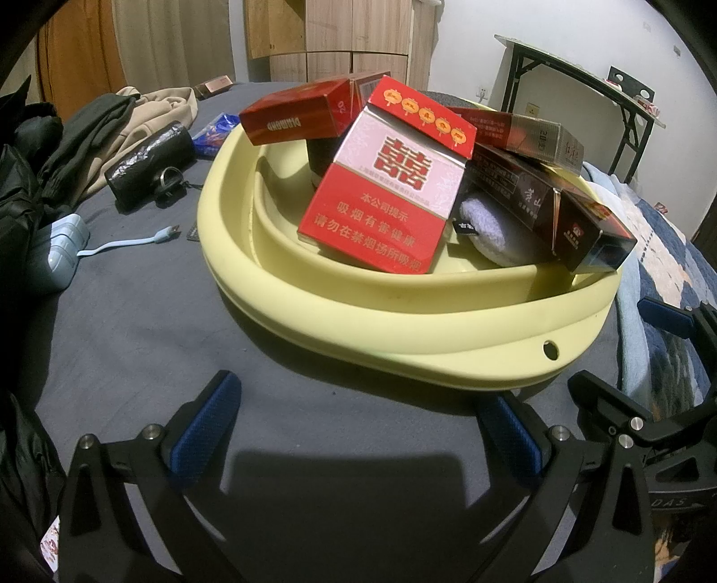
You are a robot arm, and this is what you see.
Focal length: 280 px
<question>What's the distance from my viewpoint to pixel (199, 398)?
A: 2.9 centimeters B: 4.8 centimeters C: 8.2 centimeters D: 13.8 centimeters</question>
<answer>C</answer>
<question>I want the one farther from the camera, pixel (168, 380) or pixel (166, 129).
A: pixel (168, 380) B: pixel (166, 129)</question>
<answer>B</answer>
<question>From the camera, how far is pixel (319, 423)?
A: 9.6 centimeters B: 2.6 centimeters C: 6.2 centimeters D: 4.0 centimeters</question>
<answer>A</answer>
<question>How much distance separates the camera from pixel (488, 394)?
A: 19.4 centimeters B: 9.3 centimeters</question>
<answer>B</answer>
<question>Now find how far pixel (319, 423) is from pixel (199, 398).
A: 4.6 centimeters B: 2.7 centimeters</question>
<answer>A</answer>
